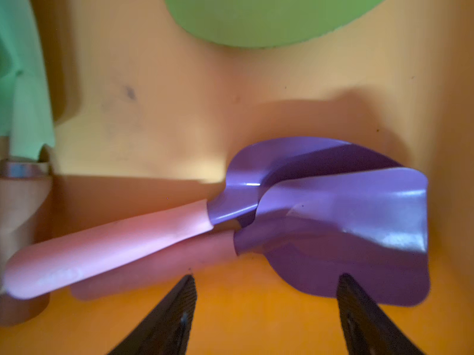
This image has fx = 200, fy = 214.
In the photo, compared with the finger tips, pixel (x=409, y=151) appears higher.
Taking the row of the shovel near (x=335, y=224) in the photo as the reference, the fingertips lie below it.
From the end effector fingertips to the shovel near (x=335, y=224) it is 1.8 inches.
